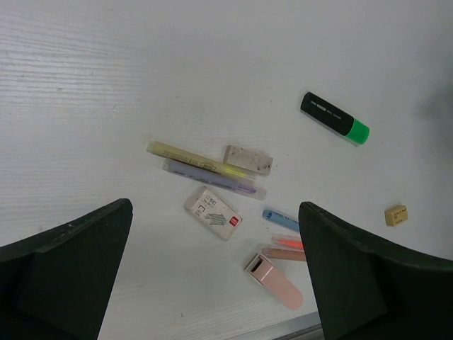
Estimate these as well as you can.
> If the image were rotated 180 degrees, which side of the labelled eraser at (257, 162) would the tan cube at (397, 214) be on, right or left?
Left.
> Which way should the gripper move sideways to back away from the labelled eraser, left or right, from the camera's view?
Left.
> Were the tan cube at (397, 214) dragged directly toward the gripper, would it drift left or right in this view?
Left.
